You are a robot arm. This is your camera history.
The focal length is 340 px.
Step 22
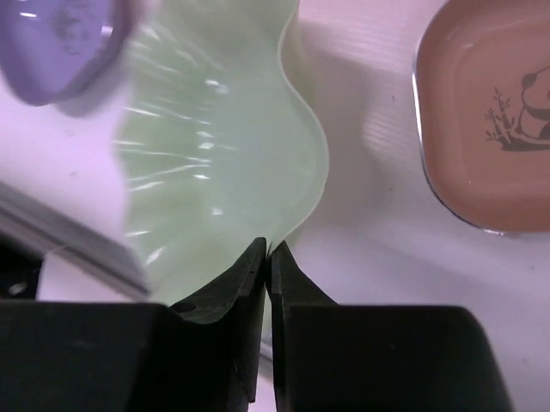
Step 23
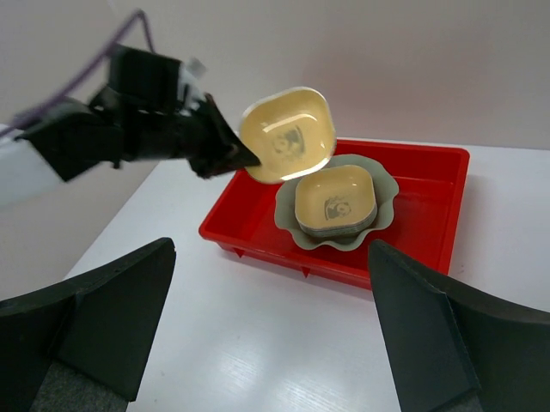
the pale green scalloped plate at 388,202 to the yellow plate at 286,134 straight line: 210mm
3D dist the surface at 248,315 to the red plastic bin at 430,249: 329mm
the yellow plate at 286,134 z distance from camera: 533mm
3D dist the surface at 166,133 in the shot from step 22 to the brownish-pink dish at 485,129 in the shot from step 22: 233mm
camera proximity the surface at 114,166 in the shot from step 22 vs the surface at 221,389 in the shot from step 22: The surface at 221,389 in the shot from step 22
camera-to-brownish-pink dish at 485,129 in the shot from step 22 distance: 212mm
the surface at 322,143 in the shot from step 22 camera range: 232mm
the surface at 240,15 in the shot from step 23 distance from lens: 678mm
